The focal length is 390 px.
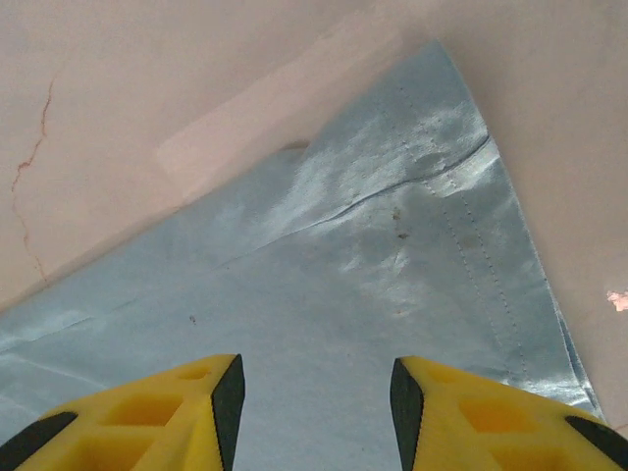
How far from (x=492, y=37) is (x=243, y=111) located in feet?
0.246

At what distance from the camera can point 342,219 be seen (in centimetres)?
13.1

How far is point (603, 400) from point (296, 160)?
0.431ft

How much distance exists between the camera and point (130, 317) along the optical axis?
7.29 inches

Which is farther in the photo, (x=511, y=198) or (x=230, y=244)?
(x=230, y=244)

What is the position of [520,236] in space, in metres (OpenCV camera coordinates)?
(0.063, 0.000, 0.116)

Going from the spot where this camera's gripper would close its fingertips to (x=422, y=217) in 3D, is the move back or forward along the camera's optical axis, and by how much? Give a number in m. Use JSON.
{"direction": "forward", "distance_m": 0.029}

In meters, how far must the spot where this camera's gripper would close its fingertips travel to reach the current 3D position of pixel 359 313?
0.054

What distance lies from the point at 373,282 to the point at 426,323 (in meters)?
0.024

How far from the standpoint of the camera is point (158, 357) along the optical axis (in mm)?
191

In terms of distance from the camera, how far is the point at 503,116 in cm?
10.5

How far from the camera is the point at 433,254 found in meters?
0.127

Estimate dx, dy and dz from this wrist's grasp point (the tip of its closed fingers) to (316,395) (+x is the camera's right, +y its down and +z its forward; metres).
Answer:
(0.001, 0.037, 0.075)

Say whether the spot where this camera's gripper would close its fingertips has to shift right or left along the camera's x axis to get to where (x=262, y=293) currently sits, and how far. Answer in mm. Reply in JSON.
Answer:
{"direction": "left", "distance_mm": 21}

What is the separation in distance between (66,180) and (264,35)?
108mm

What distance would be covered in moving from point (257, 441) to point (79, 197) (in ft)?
0.470

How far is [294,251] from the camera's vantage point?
0.142 metres

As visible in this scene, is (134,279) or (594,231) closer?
(594,231)

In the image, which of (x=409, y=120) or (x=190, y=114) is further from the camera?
(x=190, y=114)

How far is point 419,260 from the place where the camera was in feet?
0.423

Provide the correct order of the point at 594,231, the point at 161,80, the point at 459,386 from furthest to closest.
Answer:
the point at 161,80 > the point at 594,231 > the point at 459,386

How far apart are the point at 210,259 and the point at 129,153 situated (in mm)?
51

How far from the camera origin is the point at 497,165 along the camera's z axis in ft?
0.360

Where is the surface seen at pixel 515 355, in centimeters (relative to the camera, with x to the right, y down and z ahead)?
(7.0, 4.2, 13.2)

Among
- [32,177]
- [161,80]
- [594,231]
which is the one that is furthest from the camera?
[32,177]

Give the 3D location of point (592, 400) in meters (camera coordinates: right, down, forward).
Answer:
(0.096, 0.056, 0.130)

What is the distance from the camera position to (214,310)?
16.6cm
